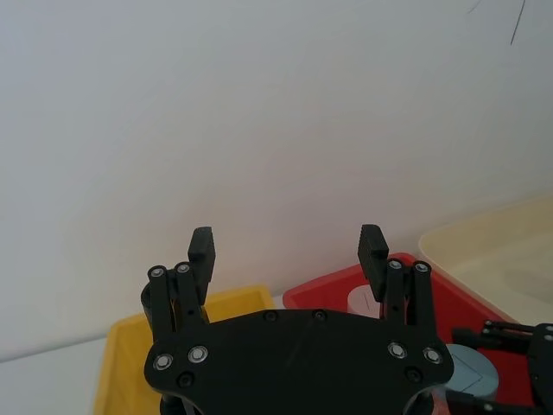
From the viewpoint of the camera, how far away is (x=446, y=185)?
50.2 centimetres

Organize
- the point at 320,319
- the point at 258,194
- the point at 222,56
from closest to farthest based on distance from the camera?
1. the point at 320,319
2. the point at 222,56
3. the point at 258,194

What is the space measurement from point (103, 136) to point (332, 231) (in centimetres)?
31.3

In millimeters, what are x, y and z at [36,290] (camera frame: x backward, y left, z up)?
(-408, 292, -106)

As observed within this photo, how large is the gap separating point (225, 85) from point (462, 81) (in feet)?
0.972

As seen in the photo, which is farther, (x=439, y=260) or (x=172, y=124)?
(x=439, y=260)

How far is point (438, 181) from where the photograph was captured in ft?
1.624

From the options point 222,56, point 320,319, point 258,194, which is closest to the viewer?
point 320,319

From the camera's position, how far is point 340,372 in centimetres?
9.6

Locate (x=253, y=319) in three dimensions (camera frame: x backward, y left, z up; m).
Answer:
(-0.112, 0.008, -0.039)

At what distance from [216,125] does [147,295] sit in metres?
0.270

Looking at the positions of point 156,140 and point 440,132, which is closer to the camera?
point 156,140

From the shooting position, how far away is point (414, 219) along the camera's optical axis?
1.701 feet

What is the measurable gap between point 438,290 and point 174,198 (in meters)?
0.325

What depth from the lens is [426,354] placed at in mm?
102

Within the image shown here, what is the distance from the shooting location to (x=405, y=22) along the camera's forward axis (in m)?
0.372

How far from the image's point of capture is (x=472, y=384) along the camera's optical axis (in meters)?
0.257

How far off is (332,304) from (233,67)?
0.296 meters

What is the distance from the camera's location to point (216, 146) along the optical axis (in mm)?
391

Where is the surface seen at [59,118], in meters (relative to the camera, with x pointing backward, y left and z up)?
(-0.339, 0.220, 0.084)

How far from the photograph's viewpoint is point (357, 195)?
0.473 meters

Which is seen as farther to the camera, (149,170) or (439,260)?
(439,260)

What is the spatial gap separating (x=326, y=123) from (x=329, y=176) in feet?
0.240
